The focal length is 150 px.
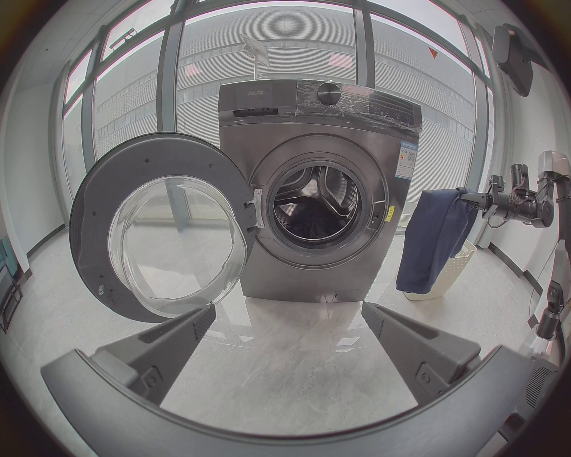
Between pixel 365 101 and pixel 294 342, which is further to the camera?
pixel 294 342

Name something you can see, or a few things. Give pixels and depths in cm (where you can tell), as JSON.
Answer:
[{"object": "machine", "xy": [320, 118], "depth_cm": 33.7}, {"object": "open door", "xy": [160, 220]}]

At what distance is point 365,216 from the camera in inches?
18.34

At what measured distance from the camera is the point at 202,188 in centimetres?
29.0

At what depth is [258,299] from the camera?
27.61 inches

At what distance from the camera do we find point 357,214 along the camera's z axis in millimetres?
488

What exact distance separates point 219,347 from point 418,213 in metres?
0.795

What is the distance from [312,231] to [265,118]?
0.445 meters

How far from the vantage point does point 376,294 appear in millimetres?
721

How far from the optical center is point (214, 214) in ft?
1.015

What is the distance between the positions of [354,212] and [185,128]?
1380 mm

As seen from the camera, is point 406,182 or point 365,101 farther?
point 406,182

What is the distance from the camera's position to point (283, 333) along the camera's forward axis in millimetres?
559

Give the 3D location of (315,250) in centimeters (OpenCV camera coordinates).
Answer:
(10.6, 8.0, 54.2)

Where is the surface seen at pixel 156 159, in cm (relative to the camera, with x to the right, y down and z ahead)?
(-22.6, -12.0, 20.8)

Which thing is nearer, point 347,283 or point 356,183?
point 356,183

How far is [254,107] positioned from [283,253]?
46.4 centimetres

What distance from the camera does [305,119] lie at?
13.45 inches
